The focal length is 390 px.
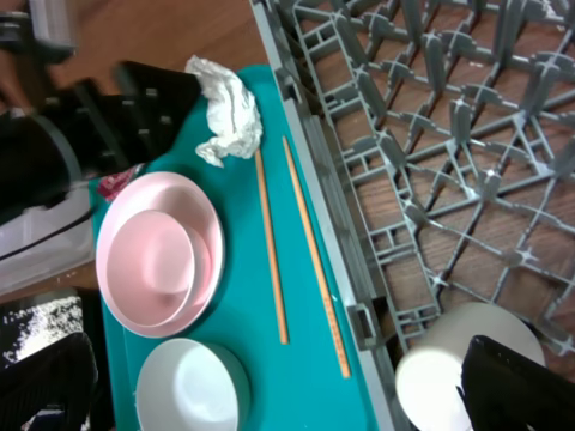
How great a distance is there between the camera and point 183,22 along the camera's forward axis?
494mm

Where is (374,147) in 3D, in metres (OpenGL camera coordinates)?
(0.078, 0.061, -0.352)

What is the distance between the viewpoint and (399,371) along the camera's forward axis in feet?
0.784

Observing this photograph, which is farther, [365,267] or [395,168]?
[395,168]

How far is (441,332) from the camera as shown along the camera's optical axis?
0.246m

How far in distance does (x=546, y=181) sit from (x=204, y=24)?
0.410 meters

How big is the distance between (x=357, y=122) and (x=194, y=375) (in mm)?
311

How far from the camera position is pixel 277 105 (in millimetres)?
416

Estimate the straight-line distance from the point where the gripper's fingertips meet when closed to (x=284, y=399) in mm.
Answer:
312

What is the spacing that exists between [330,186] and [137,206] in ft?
0.865

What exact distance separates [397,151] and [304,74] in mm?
137

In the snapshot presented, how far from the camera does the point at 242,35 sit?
45.2cm

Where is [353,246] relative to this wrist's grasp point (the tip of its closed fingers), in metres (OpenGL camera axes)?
(0.054, 0.011, -0.208)

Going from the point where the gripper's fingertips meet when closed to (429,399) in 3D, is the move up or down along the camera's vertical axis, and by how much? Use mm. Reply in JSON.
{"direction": "down", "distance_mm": 71}

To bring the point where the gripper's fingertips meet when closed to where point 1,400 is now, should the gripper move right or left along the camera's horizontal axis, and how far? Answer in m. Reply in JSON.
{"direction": "left", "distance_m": 0.046}

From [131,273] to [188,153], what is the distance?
155 millimetres

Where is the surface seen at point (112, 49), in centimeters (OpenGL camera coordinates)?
(-25.2, 23.8, -54.7)

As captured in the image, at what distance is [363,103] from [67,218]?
1.215 ft

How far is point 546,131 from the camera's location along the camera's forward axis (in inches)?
12.00

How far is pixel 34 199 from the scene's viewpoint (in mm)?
244

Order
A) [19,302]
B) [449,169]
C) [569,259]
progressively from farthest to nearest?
[19,302]
[449,169]
[569,259]

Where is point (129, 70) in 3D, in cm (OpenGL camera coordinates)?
(-10.4, 9.6, -25.2)

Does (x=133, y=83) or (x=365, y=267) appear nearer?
(x=133, y=83)

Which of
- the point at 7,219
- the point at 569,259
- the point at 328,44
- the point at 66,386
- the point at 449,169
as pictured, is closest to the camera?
the point at 66,386

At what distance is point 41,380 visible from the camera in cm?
7.4

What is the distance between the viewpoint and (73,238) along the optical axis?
47.2 centimetres

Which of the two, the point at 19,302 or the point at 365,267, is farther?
the point at 19,302
